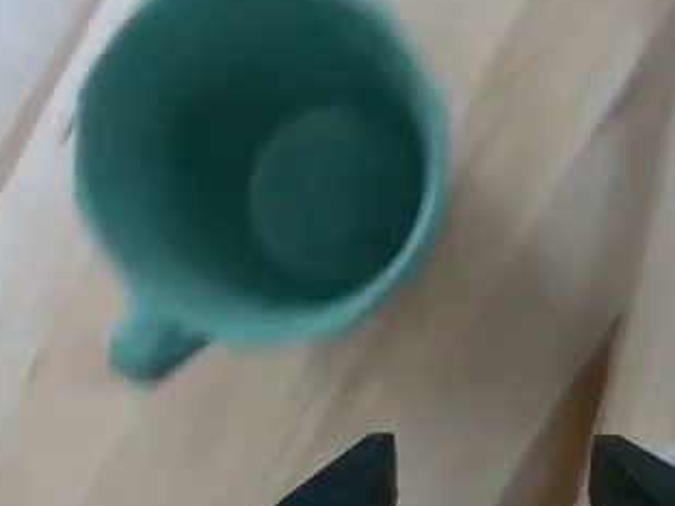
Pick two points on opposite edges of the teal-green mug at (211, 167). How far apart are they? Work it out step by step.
Physical size ~ 8.9 cm
Edge pixels: (76, 204), (442, 105)
Size in the image = sqrt((442 - 76)**2 + (204 - 105)**2) = 379 px
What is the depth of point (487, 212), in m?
0.254
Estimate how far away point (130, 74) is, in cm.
16.8
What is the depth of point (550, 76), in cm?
24.7
